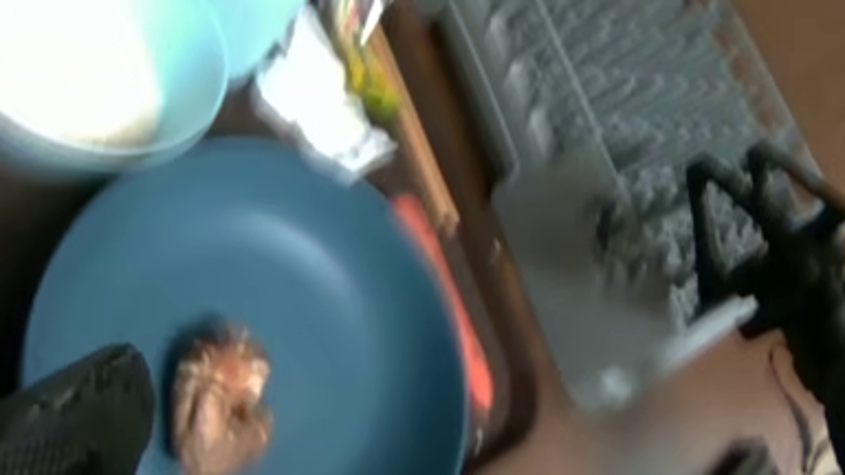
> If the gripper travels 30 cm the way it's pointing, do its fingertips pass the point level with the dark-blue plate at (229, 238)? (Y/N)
Y
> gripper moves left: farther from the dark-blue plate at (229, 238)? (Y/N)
N
